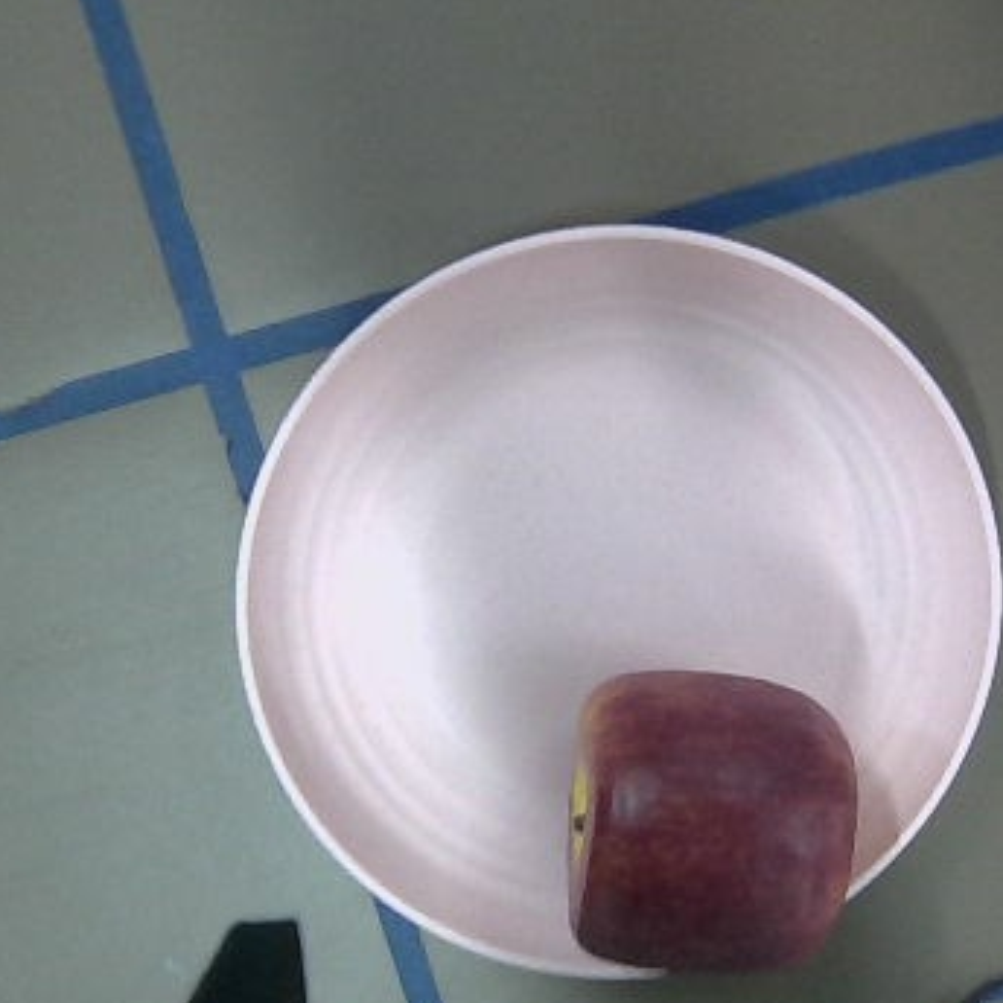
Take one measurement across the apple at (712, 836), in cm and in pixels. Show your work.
Physical span ~ 7.1 cm
Edge pixels: (712, 672), (712, 969)
Apparent span = 969 - 672 = 297 px
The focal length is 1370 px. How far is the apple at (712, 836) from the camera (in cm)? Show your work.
Distance = focal length * physical span / apparent span = 1370 * 7.1 / 297 = 32.8 cm
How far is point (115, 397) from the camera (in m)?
0.36
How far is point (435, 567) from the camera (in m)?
0.37
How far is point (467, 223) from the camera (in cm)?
35.5
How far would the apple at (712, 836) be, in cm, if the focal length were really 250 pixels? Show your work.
Distance = focal length * physical span / apparent span = 250 * 7.1 / 297 = 6.0 cm
